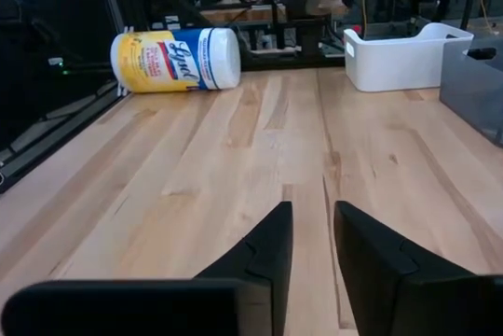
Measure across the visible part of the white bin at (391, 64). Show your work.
True size ≈ 8.5 cm
Edges: (408, 38), (411, 88)
Size in pixels = √((411 − 408)² + (88 − 38)²) = 50 px
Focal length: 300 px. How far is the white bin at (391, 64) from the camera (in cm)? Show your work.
Distance from the camera = focal length × true size / size in pixels = 300 × 8.5 / 50 = 51.0 cm
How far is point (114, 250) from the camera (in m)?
0.260
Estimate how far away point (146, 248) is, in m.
0.260
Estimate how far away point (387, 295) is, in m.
0.065
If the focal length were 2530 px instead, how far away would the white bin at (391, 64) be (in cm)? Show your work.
Distance from the camera = focal length × true size / size in pixels = 2530 × 8.5 / 50 = 430.1 cm
